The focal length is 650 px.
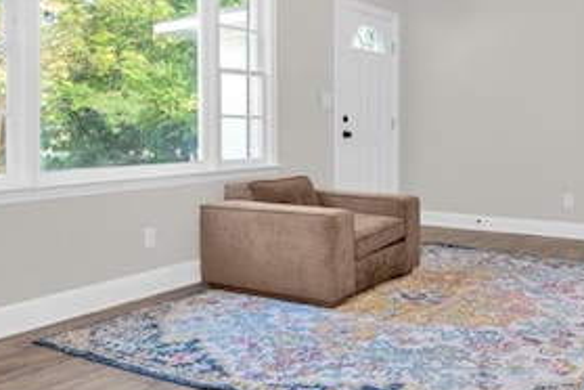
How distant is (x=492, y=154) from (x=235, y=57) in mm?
2910

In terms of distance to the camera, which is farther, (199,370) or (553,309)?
(553,309)

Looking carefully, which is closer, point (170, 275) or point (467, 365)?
point (467, 365)

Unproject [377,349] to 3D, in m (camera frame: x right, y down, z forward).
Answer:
(0.41, 0.70, 3.09)

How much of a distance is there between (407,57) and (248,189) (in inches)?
120

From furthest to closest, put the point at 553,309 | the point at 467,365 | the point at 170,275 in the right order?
the point at 170,275 > the point at 553,309 > the point at 467,365

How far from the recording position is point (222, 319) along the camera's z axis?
3.67 meters

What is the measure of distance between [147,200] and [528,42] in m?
3.90

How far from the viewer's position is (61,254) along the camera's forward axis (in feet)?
12.5

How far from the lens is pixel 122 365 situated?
306cm

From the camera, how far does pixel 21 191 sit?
358 cm

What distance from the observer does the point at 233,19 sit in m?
4.75

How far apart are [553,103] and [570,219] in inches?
42.8

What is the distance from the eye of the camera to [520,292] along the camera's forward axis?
3964 millimetres

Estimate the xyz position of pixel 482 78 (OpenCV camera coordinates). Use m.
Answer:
(1.92, -1.17, 6.31)

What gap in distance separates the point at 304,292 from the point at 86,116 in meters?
1.62

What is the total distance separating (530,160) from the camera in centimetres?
607

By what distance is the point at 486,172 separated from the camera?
20.9 feet

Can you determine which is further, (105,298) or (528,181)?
(528,181)

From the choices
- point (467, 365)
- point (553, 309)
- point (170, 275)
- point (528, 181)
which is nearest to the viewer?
point (467, 365)

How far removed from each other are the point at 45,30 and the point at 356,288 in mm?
2279

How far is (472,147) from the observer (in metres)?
6.44

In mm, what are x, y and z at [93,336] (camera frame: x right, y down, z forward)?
(-951, 675, 3465)
